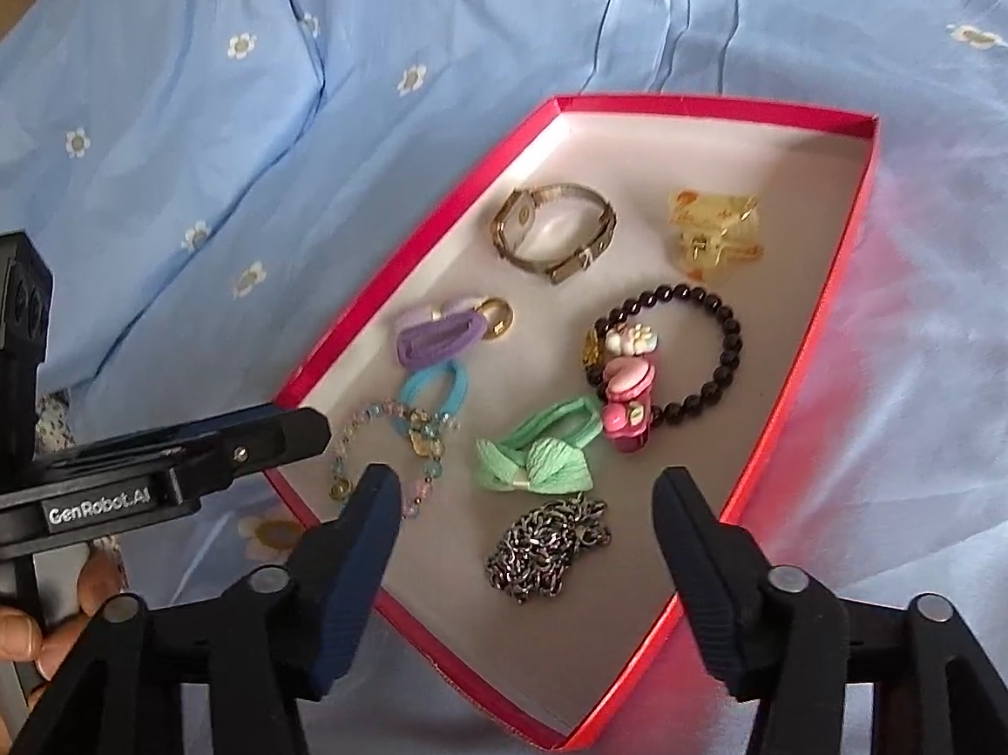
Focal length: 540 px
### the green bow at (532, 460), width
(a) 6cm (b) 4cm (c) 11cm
(b) 4cm

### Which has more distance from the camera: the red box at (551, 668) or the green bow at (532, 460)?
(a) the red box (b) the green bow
(b) the green bow

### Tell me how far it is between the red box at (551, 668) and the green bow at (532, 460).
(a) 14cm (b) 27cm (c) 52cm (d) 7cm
(d) 7cm

